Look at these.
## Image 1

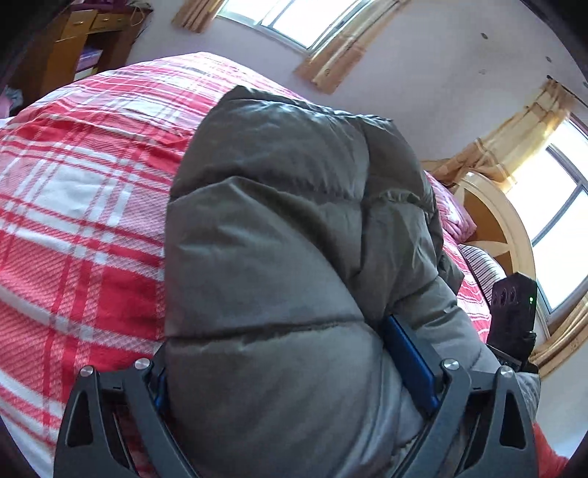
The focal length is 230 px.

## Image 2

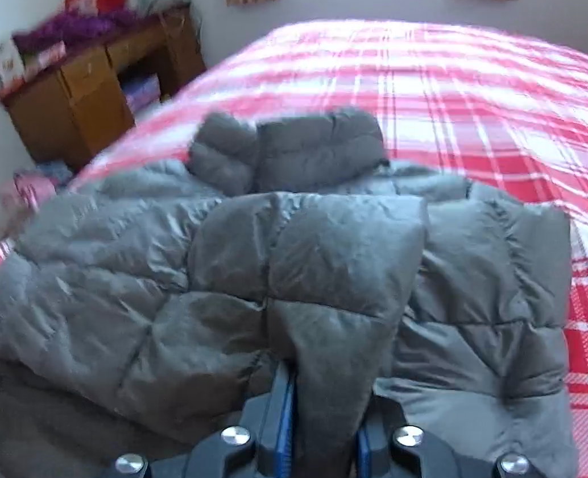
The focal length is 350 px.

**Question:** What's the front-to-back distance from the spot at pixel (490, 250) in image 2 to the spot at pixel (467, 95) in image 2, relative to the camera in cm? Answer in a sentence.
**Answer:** The distance from the camera to the spot at pixel (467, 95) in image 2 exceeds that to the spot at pixel (490, 250) in image 2 by 28.4 centimeters.

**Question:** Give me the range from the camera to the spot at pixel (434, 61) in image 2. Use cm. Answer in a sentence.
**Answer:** From the look of it, the spot at pixel (434, 61) in image 2 is 57.9 centimeters from the camera.

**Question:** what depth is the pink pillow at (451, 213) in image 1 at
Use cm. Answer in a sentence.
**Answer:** The pink pillow at (451, 213) in image 1 has a depth from the camera of 108.5 centimeters.

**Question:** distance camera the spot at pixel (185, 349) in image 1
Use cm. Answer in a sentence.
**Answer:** The camera sees the spot at pixel (185, 349) in image 1 at a depth of 6.8 centimeters.

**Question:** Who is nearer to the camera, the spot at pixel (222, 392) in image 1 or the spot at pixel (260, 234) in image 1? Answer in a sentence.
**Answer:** Between the spot at pixel (222, 392) in image 1 and the spot at pixel (260, 234) in image 1, the one that comes first in depth is the spot at pixel (222, 392) in image 1.

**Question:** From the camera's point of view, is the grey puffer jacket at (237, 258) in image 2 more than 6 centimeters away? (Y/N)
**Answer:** Y.

